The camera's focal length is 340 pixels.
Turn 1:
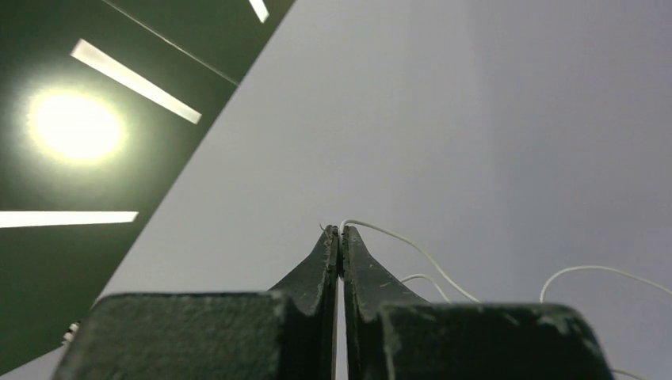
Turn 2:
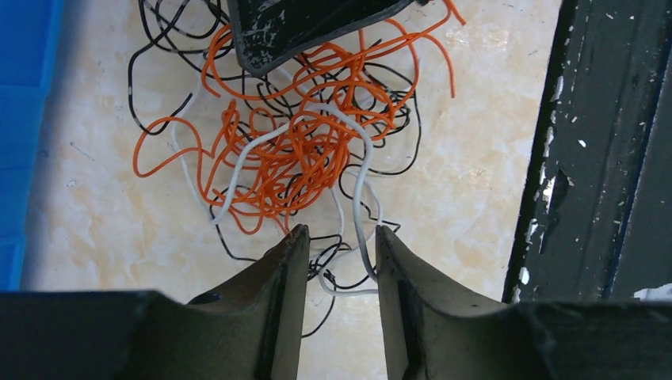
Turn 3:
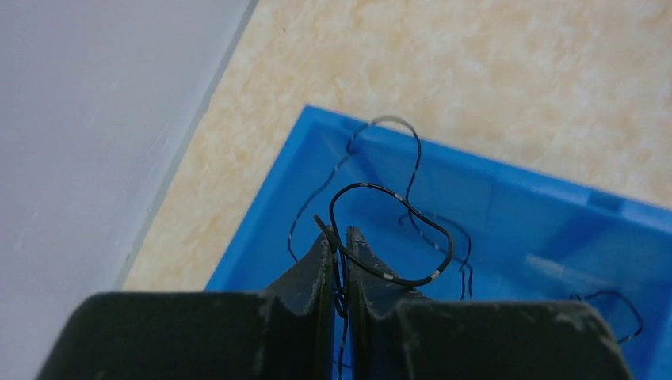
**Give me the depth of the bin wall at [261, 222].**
21.0 centimeters

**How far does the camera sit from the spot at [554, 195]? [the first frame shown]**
61.9 centimeters

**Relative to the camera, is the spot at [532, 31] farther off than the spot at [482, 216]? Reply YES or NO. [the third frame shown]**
YES

